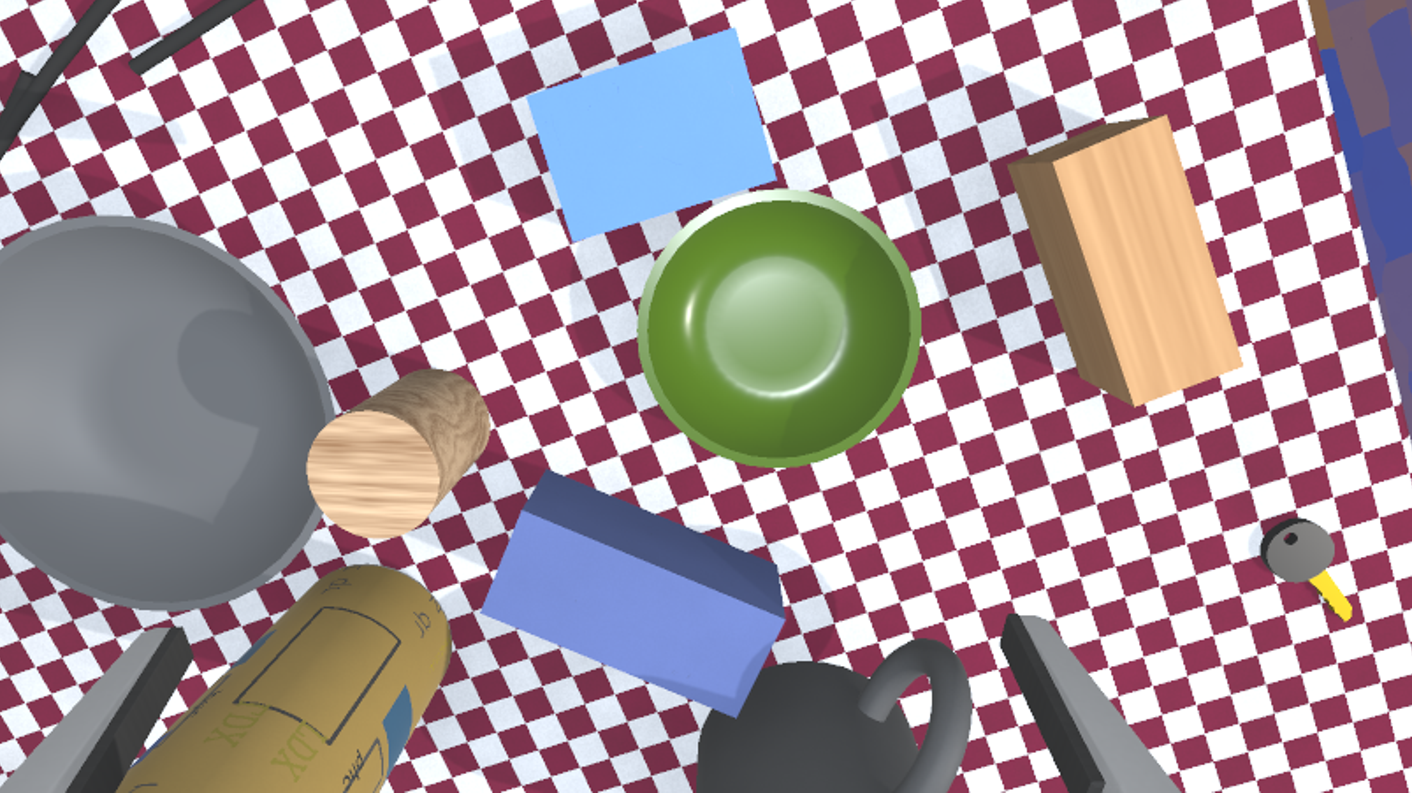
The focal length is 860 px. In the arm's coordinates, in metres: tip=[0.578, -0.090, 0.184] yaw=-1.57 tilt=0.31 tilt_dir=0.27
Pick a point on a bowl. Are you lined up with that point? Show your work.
Bowl: pixel (779, 327)
Where the gripper would land: (666, 382)
Error right in the picture: about 0.033 m
Error up in the picture: about 0.014 m
Picture right, in the arm's axes = (cos(yaw), sin(yaw)) = (cos(-1.57), sin(-1.57)) = (0.001, -1.000)
Picture up, in the arm's axes = (-sin(yaw), cos(yaw)) = (1.000, 0.001)
Move = error right * picture right + error up * picture up = 0.033 * (0.001, -1.000) + 0.014 * (1.000, 0.001) = (0.014, -0.033) m
New position = tip + move = (0.578, -0.090) + (0.014, -0.033) = (0.592, -0.123) m
Length of the move = sqrt(0.014^2 + (-0.033)^2) = 0.036 m
Lined up (within 0.02 m)? 0.036 >= 0.02, so no
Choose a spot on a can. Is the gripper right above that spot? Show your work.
Can: pixel (312, 695)
Where the gripper would land: (666, 382)
Error right in the picture: about -0.085 m
Error up in the picture: about -0.068 m
Picture right, in the arm's axes = (cos(yaw), sin(yaw)) = (cos(-1.57), sin(-1.57)) = (0.001, -1.000)
Picture up, in the arm's axes = (-sin(yaw), cos(yaw)) = (1.000, 0.001)
Move = error right * picture right + error up * picture up = -0.085 * (0.001, -1.000) + (-0.068) * (1.000, 0.001) = (-0.068, 0.085) m
New position = tip + move = (0.578, -0.090) + (-0.068, 0.085) = (0.510, -0.005) m
Length of the move = sqrt((-0.068)^2 + 0.085^2) = 0.109 m
Lined up (within 0.02 m)? 0.109 >= 0.02, so no
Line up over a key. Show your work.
Key: pixel (1303, 560)
Where the gripper would land: (666, 382)
Error right in the picture: about 0.194 m
Error up in the picture: about -0.055 m
Picture right, in the arm's axes = (cos(yaw), sin(yaw)) = (cos(-1.57), sin(-1.57)) = (0.001, -1.000)
Picture up, in the arm's axes = (-sin(yaw), cos(yaw)) = (1.000, 0.001)
Move = error right * picture right + error up * picture up = 0.194 * (0.001, -1.000) + (-0.055) * (1.000, 0.001) = (-0.055, -0.194) m
New position = tip + move = (0.578, -0.090) + (-0.055, -0.194) = (0.523, -0.284) m
Length of the move = sqrt((-0.055)^2 + (-0.194)^2) = 0.202 m
Already lined up (within 0.02 m)? 0.202 >= 0.02, so no
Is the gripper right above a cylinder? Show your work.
Cylinder: pixel (398, 452)
Where the gripper would land: (666, 382)
Error right in the picture: about -0.067 m
Error up in the picture: about -0.012 m
Picture right, in the arm's axes = (cos(yaw), sin(yaw)) = (cos(-1.57), sin(-1.57)) = (0.001, -1.000)
Picture up, in the arm's axes = (-sin(yaw), cos(yaw)) = (1.000, 0.001)
Move = error right * picture right + error up * picture up = -0.067 * (0.001, -1.000) + (-0.012) * (1.000, 0.001) = (-0.012, 0.067) m
New position = tip + move = (0.578, -0.090) + (-0.012, 0.067) = (0.566, -0.023) m
Length of the move = sqrt((-0.012)^2 + 0.067^2) = 0.068 m
Lined up (within 0.02 m)? 0.068 >= 0.02, so no
